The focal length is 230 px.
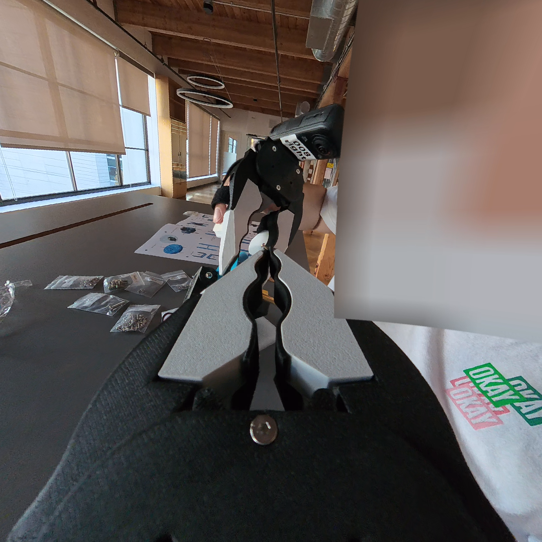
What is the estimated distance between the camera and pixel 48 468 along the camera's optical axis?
15.9 cm

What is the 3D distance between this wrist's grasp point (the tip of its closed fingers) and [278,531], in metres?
0.129

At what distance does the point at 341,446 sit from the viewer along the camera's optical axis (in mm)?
47

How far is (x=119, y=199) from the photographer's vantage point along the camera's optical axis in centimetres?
85.3

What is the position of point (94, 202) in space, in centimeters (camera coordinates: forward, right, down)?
(77.7, -60.5, -23.5)

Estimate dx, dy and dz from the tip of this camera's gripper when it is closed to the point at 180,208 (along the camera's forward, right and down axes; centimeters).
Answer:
(72.1, -34.8, -22.6)

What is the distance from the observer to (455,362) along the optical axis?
194mm

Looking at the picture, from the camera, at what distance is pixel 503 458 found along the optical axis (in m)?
0.143

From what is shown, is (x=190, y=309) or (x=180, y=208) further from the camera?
(x=180, y=208)

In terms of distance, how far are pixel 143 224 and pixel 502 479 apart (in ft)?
2.478

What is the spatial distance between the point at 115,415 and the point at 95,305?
32.4cm

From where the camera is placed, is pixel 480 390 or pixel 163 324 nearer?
pixel 163 324

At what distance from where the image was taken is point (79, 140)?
3.772 m

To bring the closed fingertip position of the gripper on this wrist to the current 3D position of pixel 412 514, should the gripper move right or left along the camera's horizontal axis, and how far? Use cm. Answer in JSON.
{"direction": "right", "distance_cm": 2.5}

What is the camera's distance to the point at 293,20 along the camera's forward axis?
3596 mm

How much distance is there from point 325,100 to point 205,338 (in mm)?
6117

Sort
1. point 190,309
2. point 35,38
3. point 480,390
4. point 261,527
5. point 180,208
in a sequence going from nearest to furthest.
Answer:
point 261,527
point 190,309
point 480,390
point 180,208
point 35,38

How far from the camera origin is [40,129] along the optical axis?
317.6 centimetres

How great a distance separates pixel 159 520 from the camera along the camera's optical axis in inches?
1.53

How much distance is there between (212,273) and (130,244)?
376 mm

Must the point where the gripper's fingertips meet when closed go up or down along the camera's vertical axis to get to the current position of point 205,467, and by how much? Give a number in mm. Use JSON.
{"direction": "down", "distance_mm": 53}

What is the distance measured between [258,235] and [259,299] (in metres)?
0.181

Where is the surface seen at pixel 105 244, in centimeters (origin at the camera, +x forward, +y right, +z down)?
(48.8, -35.6, -5.6)

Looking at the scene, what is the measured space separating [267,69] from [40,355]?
21.033 ft

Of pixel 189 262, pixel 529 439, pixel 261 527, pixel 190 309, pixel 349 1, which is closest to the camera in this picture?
pixel 261 527

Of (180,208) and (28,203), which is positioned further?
(28,203)

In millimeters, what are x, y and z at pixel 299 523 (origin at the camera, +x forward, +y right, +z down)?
(38, 5, 43)
